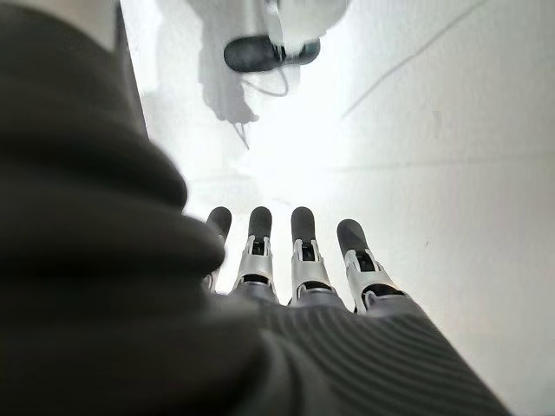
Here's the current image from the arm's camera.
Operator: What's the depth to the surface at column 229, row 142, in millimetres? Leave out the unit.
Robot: 582
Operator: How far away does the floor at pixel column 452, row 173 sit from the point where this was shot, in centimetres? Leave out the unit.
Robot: 52.5
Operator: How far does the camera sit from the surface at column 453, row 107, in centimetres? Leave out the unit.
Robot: 49.4
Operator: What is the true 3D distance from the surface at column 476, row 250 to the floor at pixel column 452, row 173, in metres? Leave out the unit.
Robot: 0.185
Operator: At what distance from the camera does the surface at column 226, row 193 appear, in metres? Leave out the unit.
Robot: 0.610
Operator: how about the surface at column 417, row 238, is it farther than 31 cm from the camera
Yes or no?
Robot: yes
